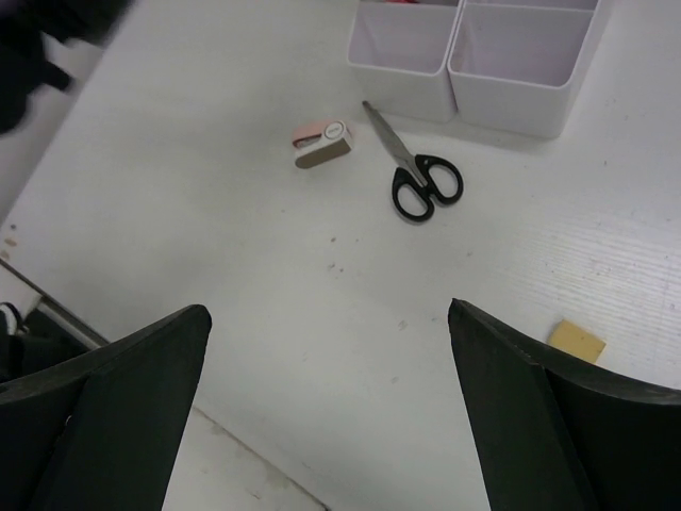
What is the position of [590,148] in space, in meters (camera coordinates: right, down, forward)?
(0.206, -0.092, 0.347)

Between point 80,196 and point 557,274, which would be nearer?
point 557,274

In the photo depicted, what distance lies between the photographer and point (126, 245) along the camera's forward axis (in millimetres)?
518

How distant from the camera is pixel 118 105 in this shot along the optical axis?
61.1 cm

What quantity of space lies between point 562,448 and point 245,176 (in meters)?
0.45

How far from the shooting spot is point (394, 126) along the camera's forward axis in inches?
16.69

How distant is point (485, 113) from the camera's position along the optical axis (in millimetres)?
365

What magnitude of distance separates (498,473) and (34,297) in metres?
0.63

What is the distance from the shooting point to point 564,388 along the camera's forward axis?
0.240 ft

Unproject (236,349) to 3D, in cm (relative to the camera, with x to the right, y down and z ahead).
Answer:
(-10.5, 9.0, 41.6)

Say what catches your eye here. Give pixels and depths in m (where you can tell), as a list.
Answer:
- yellow eraser (577, 341): 0.300 m
- scissors (413, 172): 0.397 m
- containers (500, 77)

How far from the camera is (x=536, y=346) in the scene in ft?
0.32

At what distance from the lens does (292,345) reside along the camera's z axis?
39.5 cm

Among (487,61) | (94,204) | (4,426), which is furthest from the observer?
(94,204)

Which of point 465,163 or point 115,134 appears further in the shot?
point 115,134

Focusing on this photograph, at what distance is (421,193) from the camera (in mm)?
382

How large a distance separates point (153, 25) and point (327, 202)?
1.510 feet

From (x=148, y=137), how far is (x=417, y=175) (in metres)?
0.38
